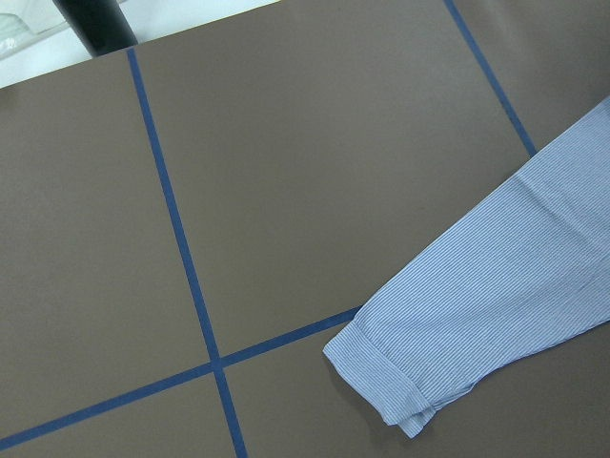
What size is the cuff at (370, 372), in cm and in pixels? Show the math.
Actual size ≈ 11.5 cm
Edges: (335, 335), (422, 426)
Apparent size = √((422 - 335)² + (426 - 335)²) = 126 px
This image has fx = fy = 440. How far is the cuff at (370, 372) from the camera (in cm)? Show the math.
Distance from the camera = focal length · actual size / apparent size = 440 · 11.5 / 126 = 40.2 cm
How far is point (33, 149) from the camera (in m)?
0.516
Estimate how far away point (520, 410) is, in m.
0.422
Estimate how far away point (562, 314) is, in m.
0.446
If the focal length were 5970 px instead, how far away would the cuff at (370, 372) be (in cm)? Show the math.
Distance from the camera = focal length · actual size / apparent size = 5970 · 11.5 / 126 = 544.9 cm
